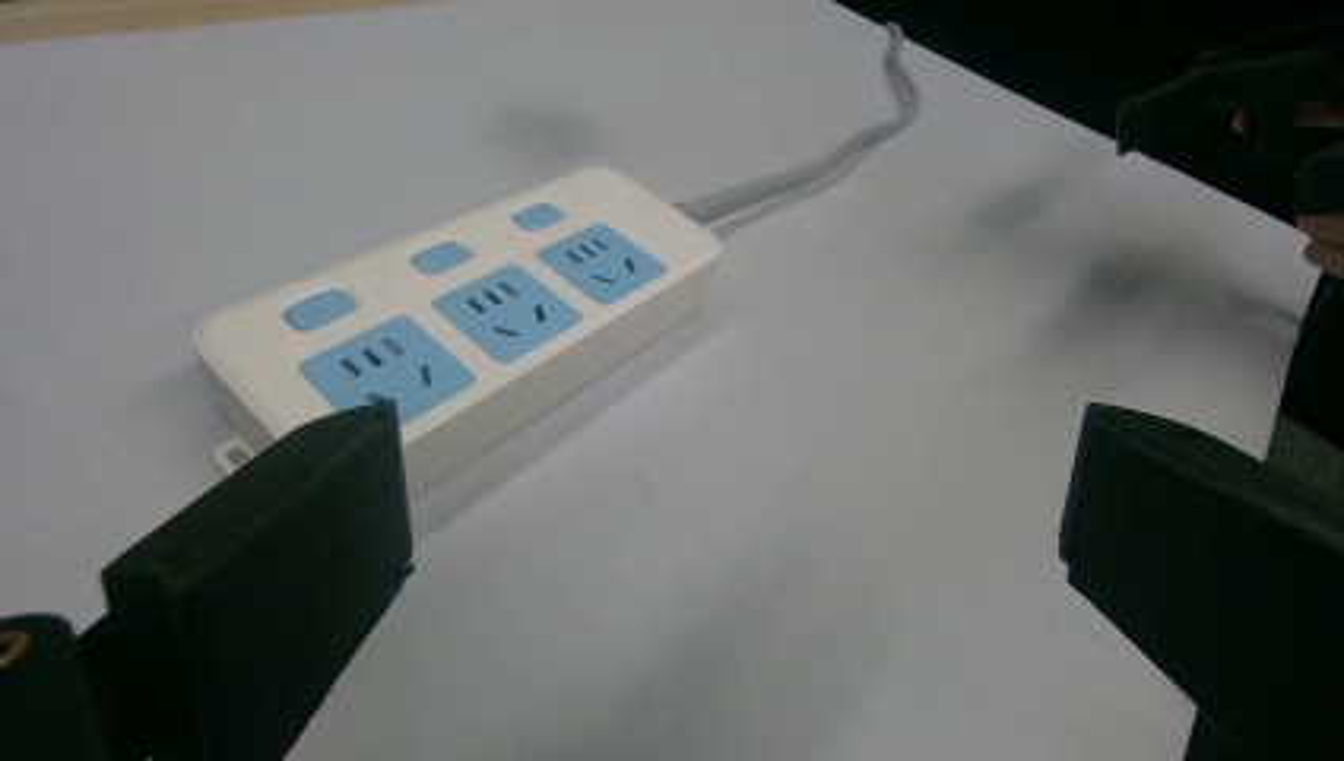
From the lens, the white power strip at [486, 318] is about 8.2 inches away.
